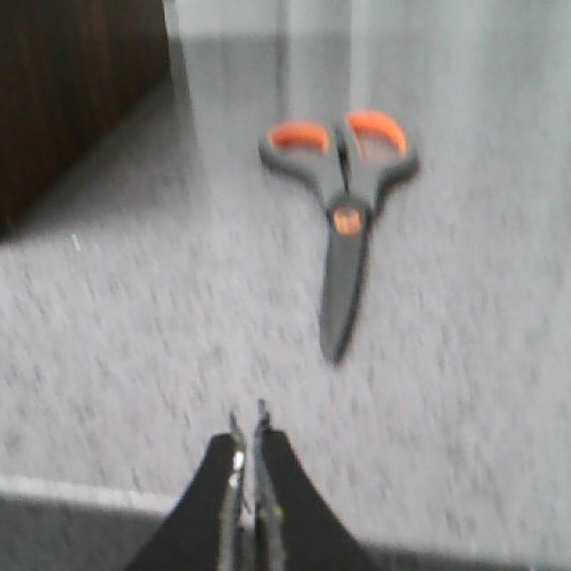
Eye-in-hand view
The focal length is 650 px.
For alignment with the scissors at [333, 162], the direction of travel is right.
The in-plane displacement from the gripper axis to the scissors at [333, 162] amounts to 4.4 centimetres to the right and 2.3 centimetres up.
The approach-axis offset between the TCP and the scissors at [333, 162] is 22.6 centimetres.
